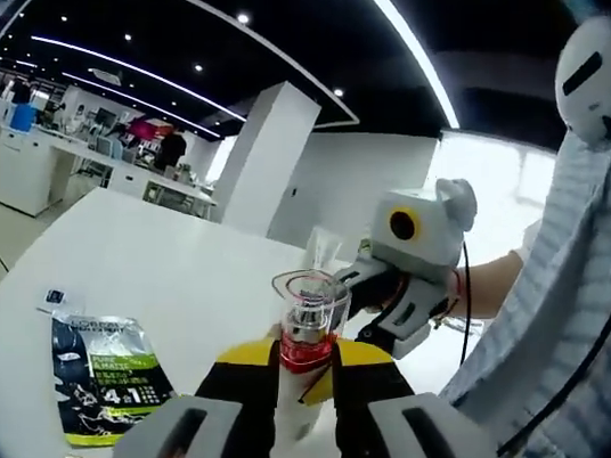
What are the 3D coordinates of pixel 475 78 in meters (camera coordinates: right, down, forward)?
(1.626, -1.425, 1.508)

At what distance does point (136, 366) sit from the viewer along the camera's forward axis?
16.1 cm

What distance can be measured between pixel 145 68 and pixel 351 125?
3.859 metres

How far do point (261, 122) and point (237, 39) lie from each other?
3.949 ft

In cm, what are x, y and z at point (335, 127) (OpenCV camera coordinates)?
(49.2, -164.2, 362.1)

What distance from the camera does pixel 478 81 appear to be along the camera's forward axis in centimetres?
152.8

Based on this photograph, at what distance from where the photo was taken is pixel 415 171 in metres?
2.611

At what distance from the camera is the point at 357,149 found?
10.732ft

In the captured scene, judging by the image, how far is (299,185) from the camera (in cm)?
376.0

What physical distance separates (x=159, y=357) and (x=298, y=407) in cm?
17.0

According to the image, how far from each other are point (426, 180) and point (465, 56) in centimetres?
149.1

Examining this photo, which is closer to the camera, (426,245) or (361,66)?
(426,245)

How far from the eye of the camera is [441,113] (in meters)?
2.303

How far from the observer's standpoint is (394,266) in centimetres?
19.7

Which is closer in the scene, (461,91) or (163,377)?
(163,377)

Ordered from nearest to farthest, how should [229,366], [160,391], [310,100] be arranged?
[229,366] → [160,391] → [310,100]

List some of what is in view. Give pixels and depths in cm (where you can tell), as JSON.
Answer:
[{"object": "table", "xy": [188, 283], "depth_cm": 40.3}, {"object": "bottle", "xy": [306, 340], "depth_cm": 12.0}, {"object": "green sachet", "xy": [108, 377]}]

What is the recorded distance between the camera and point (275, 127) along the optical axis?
8.764ft
